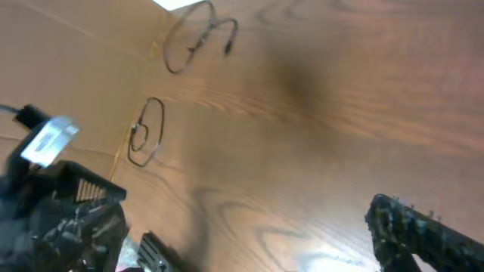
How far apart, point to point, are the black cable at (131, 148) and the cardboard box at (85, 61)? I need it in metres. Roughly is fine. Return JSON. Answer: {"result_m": 0.33}
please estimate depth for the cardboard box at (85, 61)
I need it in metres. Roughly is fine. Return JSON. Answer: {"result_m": 0.81}
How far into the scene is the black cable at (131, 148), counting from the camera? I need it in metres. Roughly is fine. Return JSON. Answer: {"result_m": 0.89}
